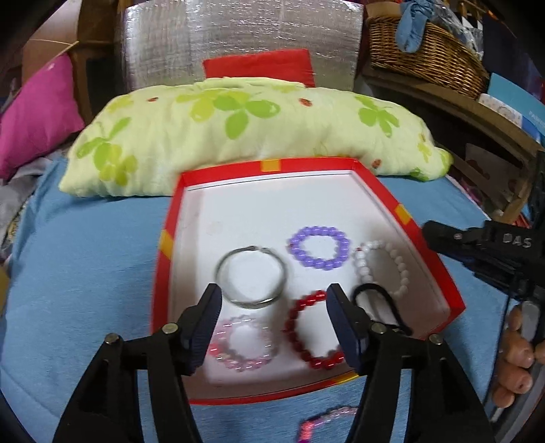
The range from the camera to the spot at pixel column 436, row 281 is 17 centimetres.
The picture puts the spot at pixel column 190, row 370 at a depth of 6 centimetres.
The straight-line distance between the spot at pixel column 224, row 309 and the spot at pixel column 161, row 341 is 10 centimetres.
